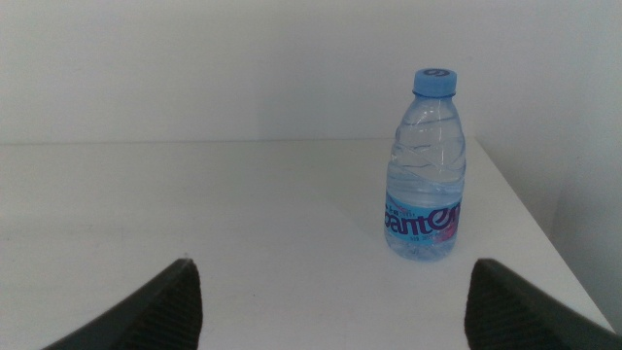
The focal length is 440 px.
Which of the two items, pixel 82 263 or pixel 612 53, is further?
pixel 612 53

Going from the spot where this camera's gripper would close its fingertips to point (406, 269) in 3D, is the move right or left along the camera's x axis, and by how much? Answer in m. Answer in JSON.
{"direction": "right", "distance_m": 0.083}

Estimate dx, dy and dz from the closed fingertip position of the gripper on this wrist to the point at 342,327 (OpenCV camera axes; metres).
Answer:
(0.021, 0.081, 0.215)

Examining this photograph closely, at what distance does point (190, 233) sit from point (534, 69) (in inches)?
19.22

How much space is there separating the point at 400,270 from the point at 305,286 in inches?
3.39

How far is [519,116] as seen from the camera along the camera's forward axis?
0.620 m

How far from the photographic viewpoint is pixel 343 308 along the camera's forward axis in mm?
350

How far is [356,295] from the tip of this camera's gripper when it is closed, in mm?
256

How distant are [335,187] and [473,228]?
0.161 m

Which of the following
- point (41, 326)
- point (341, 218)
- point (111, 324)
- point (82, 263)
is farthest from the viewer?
point (341, 218)

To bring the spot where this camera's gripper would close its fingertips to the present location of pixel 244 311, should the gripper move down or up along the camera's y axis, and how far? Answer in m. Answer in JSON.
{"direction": "down", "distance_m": 0.074}

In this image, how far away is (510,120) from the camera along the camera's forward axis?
0.624m

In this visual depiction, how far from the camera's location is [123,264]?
15.93 inches

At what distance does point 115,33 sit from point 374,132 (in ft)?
1.230

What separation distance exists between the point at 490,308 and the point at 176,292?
0.073m

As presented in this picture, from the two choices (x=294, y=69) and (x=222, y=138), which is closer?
(x=294, y=69)

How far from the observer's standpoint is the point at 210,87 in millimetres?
608

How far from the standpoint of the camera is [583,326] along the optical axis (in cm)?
8.1

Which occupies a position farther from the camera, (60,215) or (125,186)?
(125,186)

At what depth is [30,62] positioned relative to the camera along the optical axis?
596 mm

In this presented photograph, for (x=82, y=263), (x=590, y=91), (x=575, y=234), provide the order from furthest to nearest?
(x=575, y=234), (x=590, y=91), (x=82, y=263)

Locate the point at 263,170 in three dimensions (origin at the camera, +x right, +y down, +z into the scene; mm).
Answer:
(-53, -9, 567)

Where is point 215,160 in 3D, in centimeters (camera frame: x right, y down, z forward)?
(-12.1, -2.3, 59.4)

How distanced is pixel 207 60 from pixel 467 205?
0.377 metres

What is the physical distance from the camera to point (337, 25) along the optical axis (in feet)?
1.853

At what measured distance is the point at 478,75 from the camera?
0.594 m

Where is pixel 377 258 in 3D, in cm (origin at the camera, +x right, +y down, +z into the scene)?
(6.7, 7.4, 40.4)
